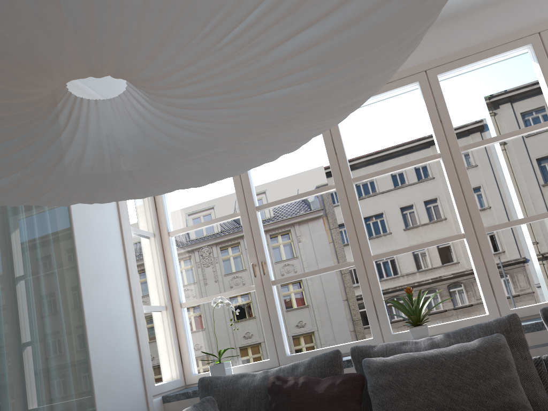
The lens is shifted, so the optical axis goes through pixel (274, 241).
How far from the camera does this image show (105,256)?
277cm

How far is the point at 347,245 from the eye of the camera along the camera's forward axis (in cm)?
5987

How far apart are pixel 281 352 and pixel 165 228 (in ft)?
4.05

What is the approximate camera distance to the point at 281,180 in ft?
204

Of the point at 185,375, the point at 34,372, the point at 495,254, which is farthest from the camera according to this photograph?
the point at 495,254

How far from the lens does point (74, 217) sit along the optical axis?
2.59 m

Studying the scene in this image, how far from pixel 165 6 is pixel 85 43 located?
13 centimetres

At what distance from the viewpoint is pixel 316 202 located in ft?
199

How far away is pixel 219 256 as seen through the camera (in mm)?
64409

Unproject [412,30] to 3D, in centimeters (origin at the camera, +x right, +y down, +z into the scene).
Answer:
(27, -41, 91)

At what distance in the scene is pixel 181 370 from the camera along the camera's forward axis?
10.7 feet

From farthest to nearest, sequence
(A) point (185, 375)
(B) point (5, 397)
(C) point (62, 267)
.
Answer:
(A) point (185, 375) → (C) point (62, 267) → (B) point (5, 397)

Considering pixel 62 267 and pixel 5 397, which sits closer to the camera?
pixel 5 397

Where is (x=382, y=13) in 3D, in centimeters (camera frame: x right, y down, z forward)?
(18, -38, 80)

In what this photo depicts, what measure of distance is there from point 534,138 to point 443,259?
1568 cm

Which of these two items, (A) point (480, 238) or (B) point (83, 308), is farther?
(A) point (480, 238)

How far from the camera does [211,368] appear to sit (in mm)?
2962

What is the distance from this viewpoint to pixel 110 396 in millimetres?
2490

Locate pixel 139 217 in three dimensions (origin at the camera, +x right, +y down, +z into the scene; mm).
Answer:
(-10604, -1898, 37287)

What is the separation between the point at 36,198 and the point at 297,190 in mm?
60726

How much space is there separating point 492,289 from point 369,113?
26.4m

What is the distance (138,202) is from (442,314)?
36.0 m

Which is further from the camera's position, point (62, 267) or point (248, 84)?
point (62, 267)
